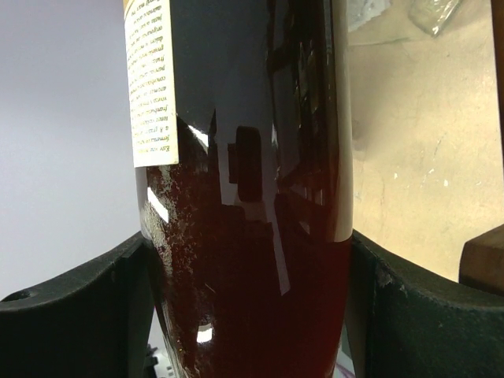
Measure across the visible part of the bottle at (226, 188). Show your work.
True span ~ 6.9 cm
Opposite edges: (138, 191), (351, 184)
Span in pixels = sqrt((351 - 138)**2 + (191 - 184)**2) = 213 px
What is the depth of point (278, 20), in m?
0.09
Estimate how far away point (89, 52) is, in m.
0.66
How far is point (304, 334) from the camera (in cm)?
10.2
